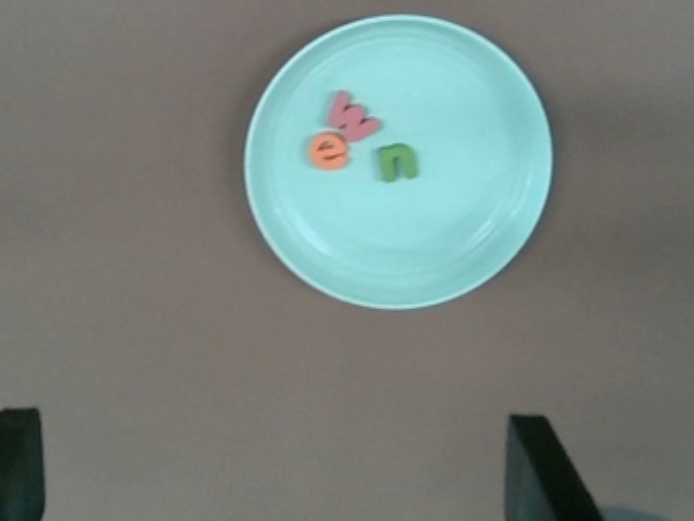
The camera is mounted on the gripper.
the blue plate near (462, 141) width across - 19.8 centimeters.
